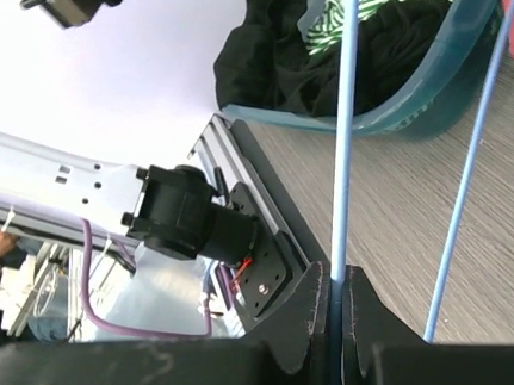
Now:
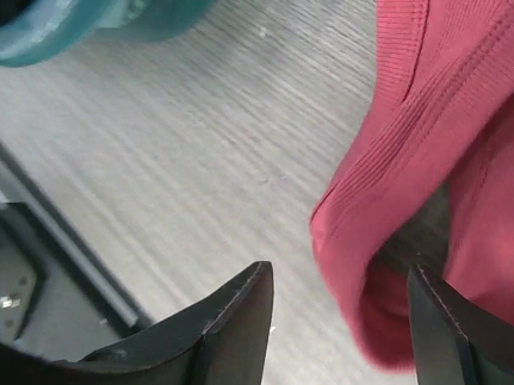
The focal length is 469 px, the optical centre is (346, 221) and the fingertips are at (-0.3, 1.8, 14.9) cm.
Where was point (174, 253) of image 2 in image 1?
[388, 267]
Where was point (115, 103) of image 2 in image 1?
[374, 174]
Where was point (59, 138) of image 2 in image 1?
[329, 193]
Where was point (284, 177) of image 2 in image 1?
[477, 223]
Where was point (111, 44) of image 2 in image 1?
[381, 142]
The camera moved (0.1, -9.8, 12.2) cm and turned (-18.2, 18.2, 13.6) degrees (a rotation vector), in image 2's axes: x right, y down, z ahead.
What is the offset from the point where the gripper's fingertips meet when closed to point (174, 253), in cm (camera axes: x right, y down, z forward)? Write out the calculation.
In image 1: (388, 267)
Lens distortion: small
Without the rotation = (388, 267) rotated by (18.2, -18.2, -13.6) degrees = (228, 122)
Shift in y = 122 - 253 = -131 px
Pixels from centre = 122 - 221 = -99 px
Depth = (focal length * move down - pixels from centre * move ahead) / shift = (469 * (-9.8) - (-99) * 12.2) / (-131) = (-4596.2 - (-1207.8)) / (-131) = -3388.4 / (-131) = 25.9 cm
Right of the camera = (x - centre x) * depth / focal length = (174 - 346) * 25.9 / 469 = -9.5 cm
Down from the camera = (y - centre y) * depth / focal length = (253 - 221) * 25.9 / 469 = 1.8 cm
From the fingertips = (right, down, depth) - fingertips = (-9.5, 1.8, 25.9) - (-0.3, 1.8, 14.9) = (-9.2, 0.0, 11.0) cm
Would closing now pinch that exact spot? no
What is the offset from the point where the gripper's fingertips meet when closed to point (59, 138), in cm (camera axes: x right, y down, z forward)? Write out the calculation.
In image 1: (329, 193)
Lens distortion: small
Without the rotation = (329, 193) rotated by (18.2, -18.2, -13.6) degrees = (139, 53)
Shift in y = 53 - 138 = -85 px
Pixels from centre = 53 - 221 = -168 px
Depth = (focal length * move down - pixels from centre * move ahead) / shift = (469 * (-9.8) - (-168) * 12.2) / (-85) = (-4596.2 - (-2049.6)) / (-85) = -2546.6 / (-85) = 30.0 cm
Right of the camera ~ -18.6 cm
Down from the camera ~ -5.3 cm
From the fingertips = (right, down, depth) - fingertips = (-18.6, -5.3, 30.0) - (-0.3, 1.8, 14.9) = (-18.3, -7.1, 15.1) cm
Would closing now pinch that exact spot? no
